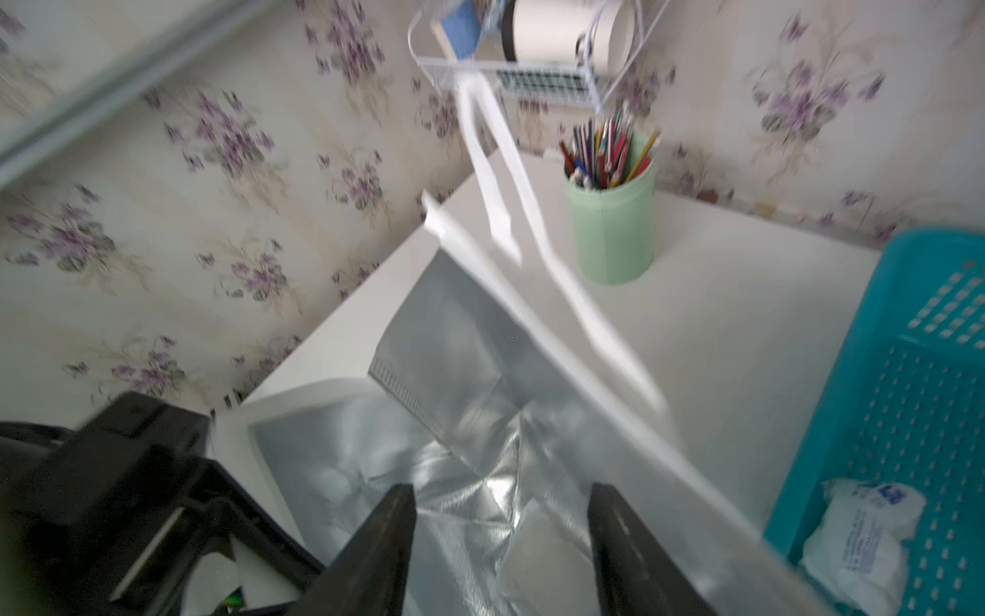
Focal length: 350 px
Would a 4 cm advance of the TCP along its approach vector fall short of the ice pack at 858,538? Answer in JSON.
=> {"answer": true}
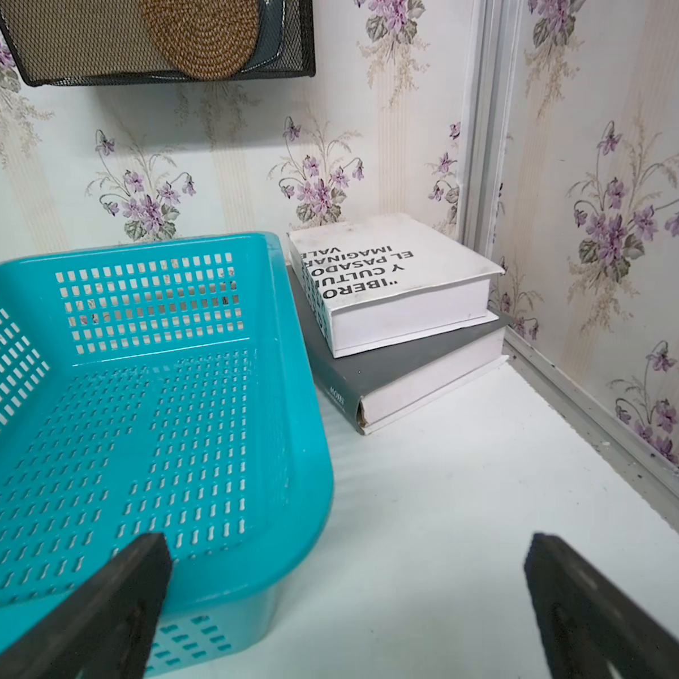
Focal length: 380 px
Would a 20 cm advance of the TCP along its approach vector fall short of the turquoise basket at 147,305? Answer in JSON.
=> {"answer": true}
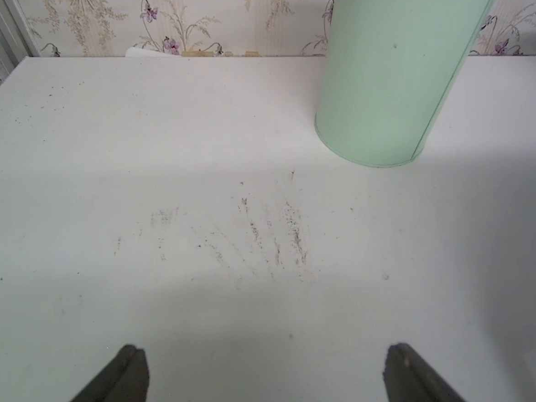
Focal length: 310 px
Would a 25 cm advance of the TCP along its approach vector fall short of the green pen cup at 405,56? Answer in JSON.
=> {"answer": false}
